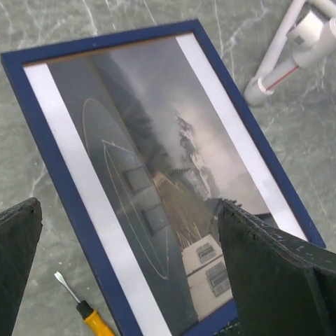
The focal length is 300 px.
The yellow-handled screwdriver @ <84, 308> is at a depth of 336 mm.
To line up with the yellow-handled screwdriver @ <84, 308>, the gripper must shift left.
